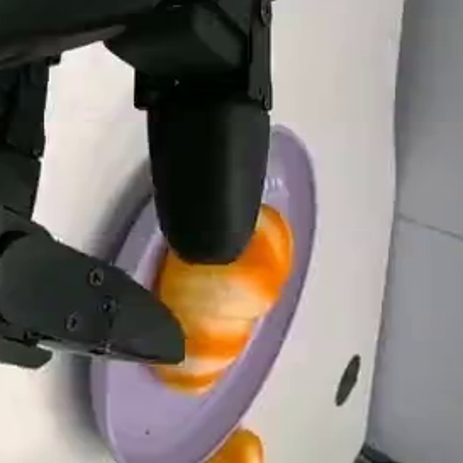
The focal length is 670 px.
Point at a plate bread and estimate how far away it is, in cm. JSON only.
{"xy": [262, 262], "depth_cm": 33.5}
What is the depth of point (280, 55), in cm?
38.9
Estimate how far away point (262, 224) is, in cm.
34.1
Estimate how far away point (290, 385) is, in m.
0.554
